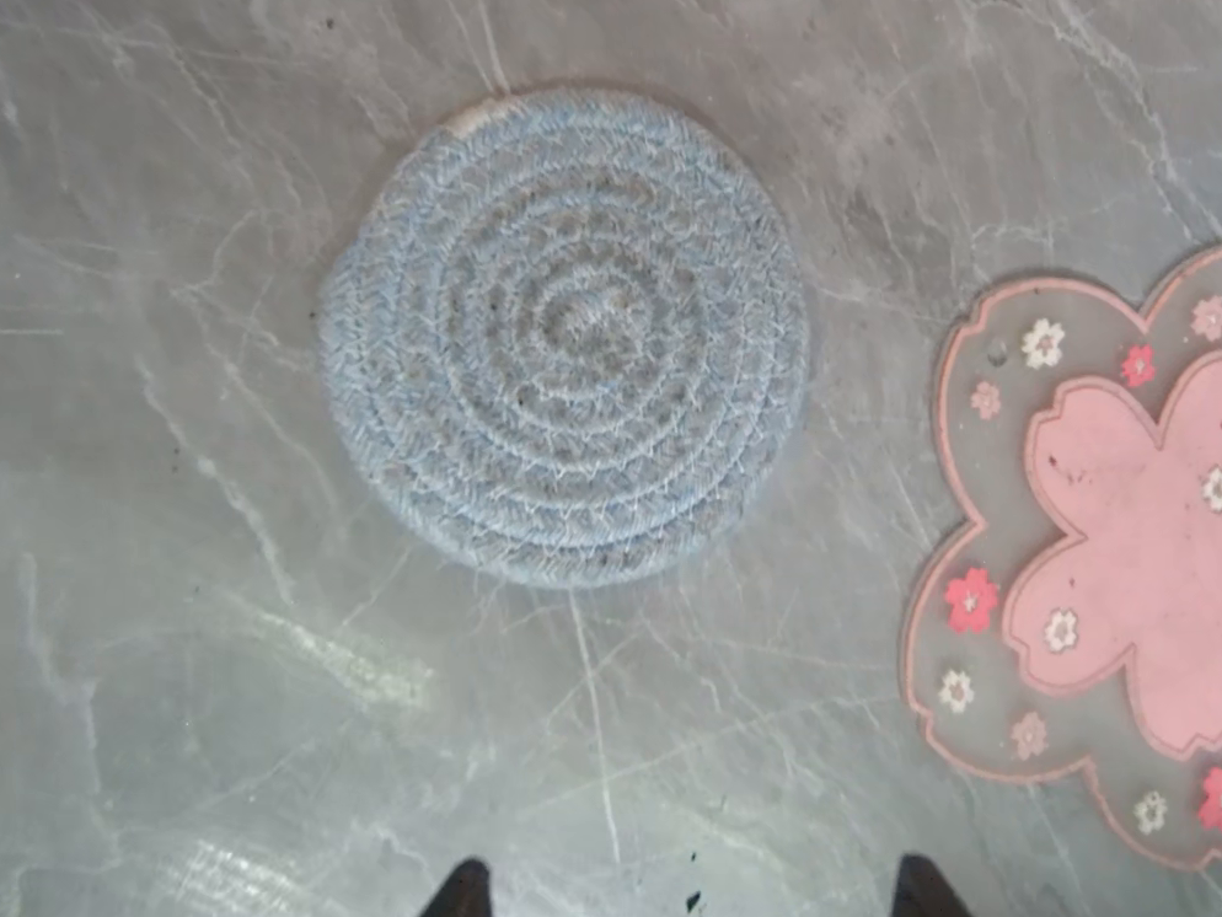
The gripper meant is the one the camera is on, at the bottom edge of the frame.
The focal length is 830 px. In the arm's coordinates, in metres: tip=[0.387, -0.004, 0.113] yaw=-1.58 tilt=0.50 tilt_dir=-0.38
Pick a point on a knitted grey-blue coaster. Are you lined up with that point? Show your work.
Knitted grey-blue coaster: at (564, 299)
Where the gripper would land: (602, 668)
Error right in the picture ≈ -0.009 m
Error up in the picture ≈ 0.080 m
Picture right, in the arm's axes = (cos(yaw), sin(yaw)) = (cos(-1.58), sin(-1.58)) = (-0.009, -1.000)
Picture up, in the arm's axes = (-sin(yaw), cos(yaw)) = (1.000, -0.009)
Move = error right × picture right + error up × picture up = -0.009 × (-0.009, -1.000) + 0.080 × (1.000, -0.009) = (0.080, 0.008) m
Target = tip + move = (0.387, -0.004) + (0.080, 0.008) = (0.467, 0.004) m
Distance to move = √(0.080² + 0.008²) = 0.080 m
Lined up (within 0.02 m)? 0.080 ≥ 0.02, so no
